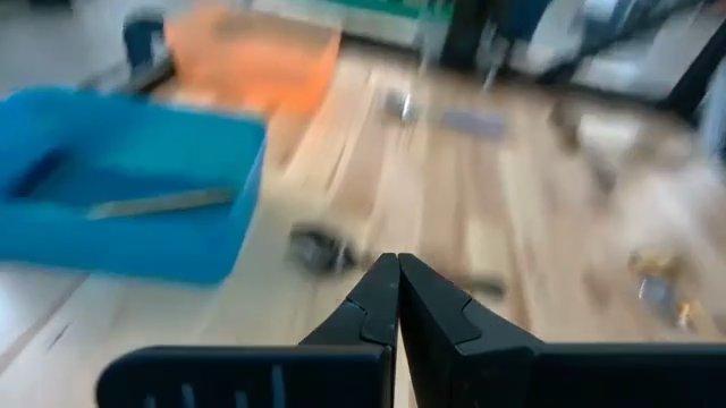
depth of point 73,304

Looks like 231 mm.

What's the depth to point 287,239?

It's roughly 295 mm from the lens.

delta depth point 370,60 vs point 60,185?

That's about 283 mm.

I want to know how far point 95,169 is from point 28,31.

Just about 2890 mm.

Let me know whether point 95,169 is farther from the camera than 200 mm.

Yes.

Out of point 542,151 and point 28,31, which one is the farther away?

Point 28,31 is further away.

